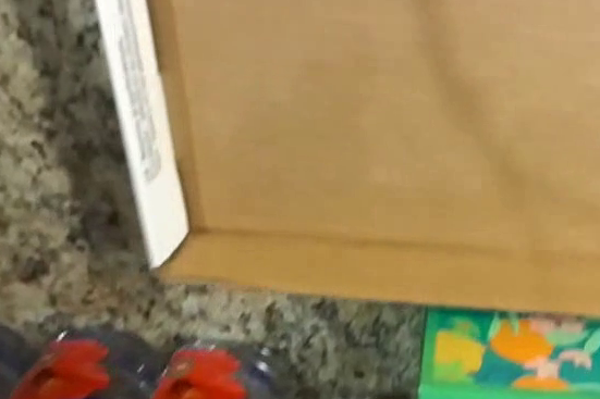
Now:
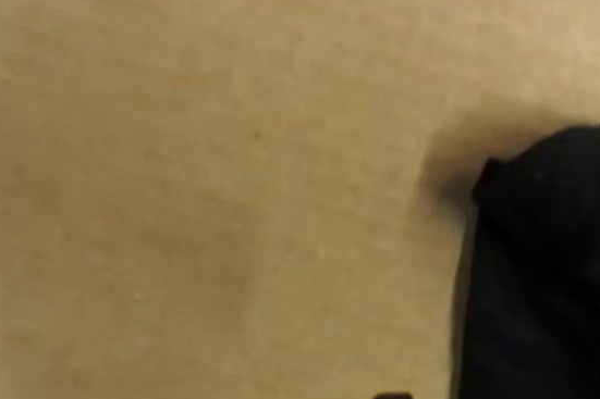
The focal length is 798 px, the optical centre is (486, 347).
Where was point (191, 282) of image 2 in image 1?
out of view
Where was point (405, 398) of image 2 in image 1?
on the gripper
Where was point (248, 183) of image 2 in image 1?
out of view
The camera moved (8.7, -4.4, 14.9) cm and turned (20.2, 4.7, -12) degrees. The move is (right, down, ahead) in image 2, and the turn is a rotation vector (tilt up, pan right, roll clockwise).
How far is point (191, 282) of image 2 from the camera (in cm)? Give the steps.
Match in image 1: out of view, so can't triangulate
Estimated depth ~ 21.1 cm
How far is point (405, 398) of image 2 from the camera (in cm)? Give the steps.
Match in image 1: it moves with the camera, so can't triangulate
Estimated depth ~ 15.3 cm
